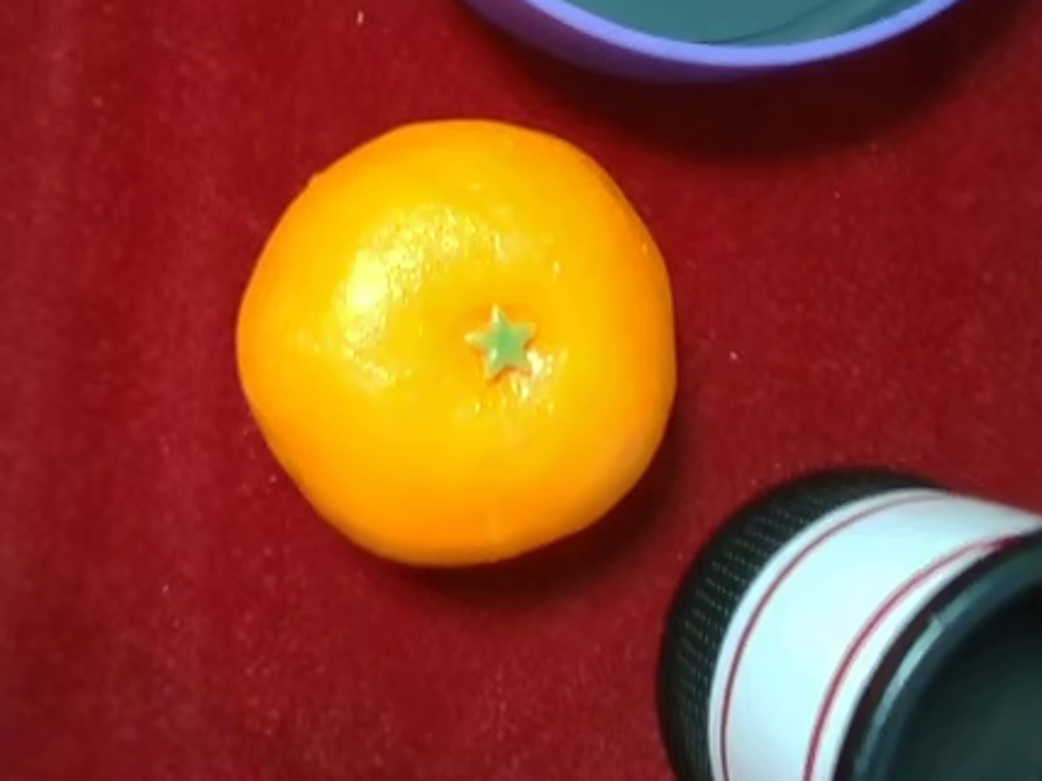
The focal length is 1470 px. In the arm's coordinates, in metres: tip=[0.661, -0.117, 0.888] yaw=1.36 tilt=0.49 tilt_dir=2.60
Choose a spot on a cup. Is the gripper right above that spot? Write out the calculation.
Cup: pixel (867, 647)
Going straight down, the gripper lands at: (378, 472)
Gap right in the picture ≈ 0.070 m
Gap up in the picture ≈ -0.025 m
Picture right, in the arm's axes = (cos(yaw), sin(yaw)) = (cos(1.36), sin(1.36)) = (0.209, 0.978)
Picture up, in the arm's axes = (-sin(yaw), cos(yaw)) = (-0.978, 0.209)
Move = gap right · picture right + gap up · picture up = 0.070 · (0.209, 0.978) + (-0.025) · (-0.978, 0.209) = (0.039, 0.063) m
Goal = tip + move = (0.661, -0.117) + (0.039, 0.063) = (0.700, -0.054) m
Length of the move = √(0.039² + 0.063²) = 0.074 m
Lined up (within 0.02 m)? 0.074 ≥ 0.02, so no
